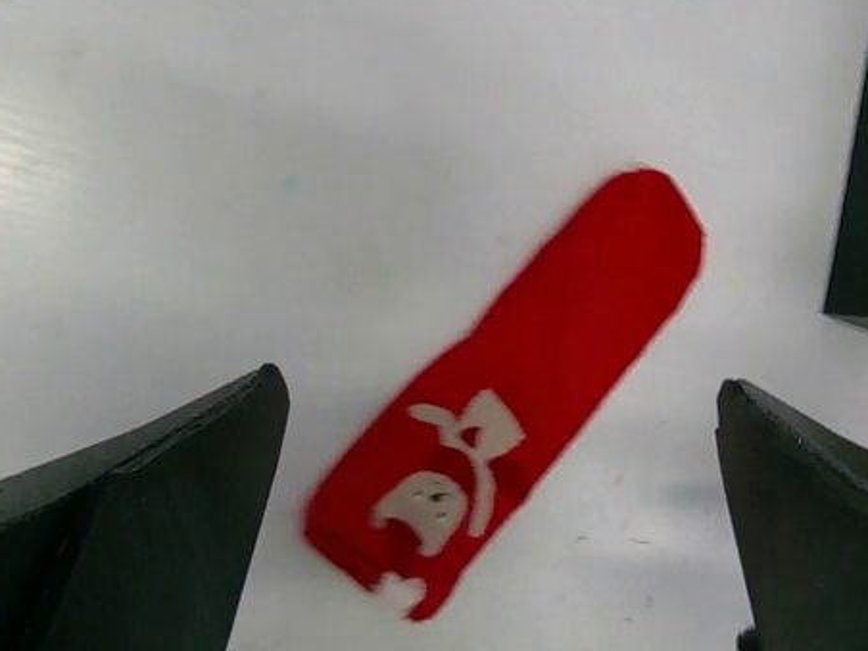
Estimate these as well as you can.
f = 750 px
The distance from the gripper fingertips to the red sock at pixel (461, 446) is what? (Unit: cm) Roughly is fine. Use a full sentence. Right now, the red sock at pixel (461, 446) is 21cm from the gripper tips.
